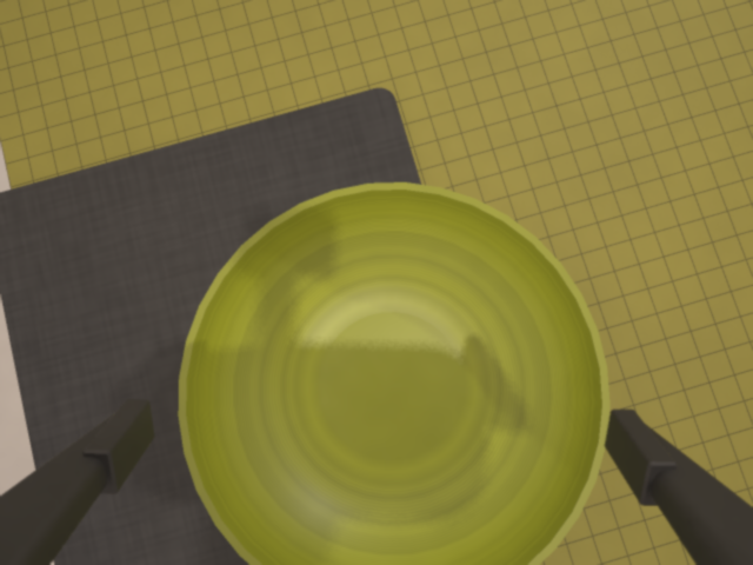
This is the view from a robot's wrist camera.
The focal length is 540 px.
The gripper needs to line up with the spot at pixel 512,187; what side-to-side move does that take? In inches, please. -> right by 2.6 in
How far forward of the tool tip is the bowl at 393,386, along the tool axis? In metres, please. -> 0.113 m
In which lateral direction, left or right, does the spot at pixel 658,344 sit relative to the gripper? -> right
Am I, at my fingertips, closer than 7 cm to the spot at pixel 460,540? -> no
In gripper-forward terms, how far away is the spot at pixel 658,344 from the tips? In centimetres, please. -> 12.8 cm
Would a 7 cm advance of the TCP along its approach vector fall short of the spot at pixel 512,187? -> yes
